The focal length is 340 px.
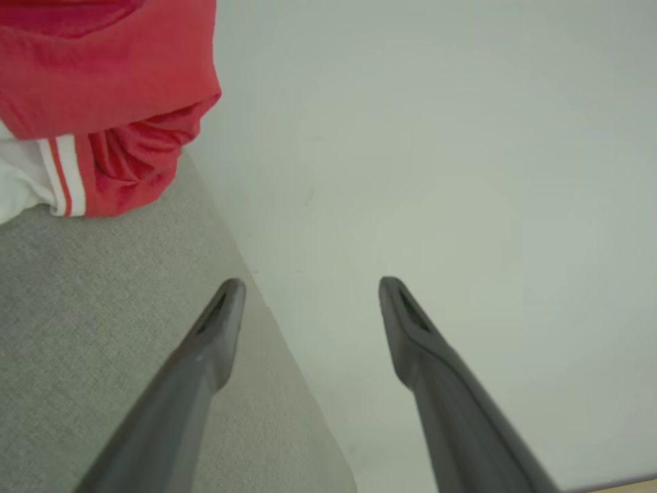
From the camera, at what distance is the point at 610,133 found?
24.42 inches

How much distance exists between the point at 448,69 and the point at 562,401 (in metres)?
0.96

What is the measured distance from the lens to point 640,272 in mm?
781

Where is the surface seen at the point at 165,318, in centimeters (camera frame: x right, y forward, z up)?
(-10.8, 21.7, -4.7)

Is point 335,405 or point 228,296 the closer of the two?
point 228,296

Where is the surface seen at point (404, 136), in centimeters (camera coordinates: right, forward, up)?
(13.4, 60.5, 19.4)

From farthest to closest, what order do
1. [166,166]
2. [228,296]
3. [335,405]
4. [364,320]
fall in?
1. [335,405]
2. [364,320]
3. [166,166]
4. [228,296]

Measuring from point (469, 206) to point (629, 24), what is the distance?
0.37 meters

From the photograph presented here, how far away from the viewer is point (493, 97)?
0.58 m

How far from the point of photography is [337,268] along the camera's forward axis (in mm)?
743

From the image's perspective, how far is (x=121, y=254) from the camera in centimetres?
19.6

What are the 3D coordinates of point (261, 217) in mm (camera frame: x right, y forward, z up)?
(-135, 674, 58)

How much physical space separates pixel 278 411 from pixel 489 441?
35.1 cm

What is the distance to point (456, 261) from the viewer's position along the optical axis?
74.7 centimetres

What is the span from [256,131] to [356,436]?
3.120 feet

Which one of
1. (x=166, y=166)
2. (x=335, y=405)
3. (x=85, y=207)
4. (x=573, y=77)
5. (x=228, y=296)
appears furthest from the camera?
(x=335, y=405)

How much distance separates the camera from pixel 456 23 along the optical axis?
0.52 m

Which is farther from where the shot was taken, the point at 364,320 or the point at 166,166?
the point at 364,320

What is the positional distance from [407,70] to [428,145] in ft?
0.44

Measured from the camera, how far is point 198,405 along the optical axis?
6.9 centimetres

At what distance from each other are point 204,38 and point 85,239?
0.13 m

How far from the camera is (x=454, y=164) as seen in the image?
2.088 ft
